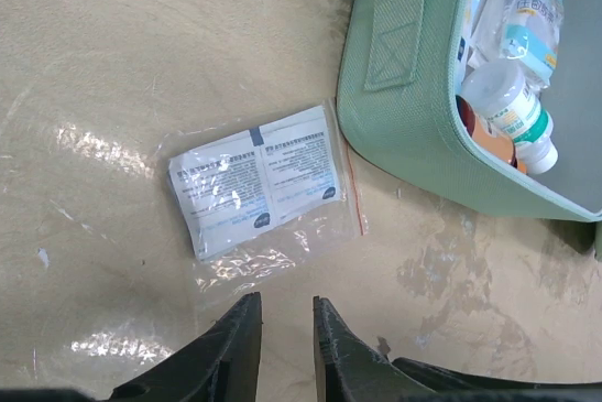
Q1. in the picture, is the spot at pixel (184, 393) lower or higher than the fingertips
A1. The spot at pixel (184, 393) is lower in the picture.

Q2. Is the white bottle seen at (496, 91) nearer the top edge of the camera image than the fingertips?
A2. Yes.

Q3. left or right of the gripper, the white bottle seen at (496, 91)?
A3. From what I can see, right.

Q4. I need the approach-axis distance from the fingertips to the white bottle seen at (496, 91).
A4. Around 185 mm to go.

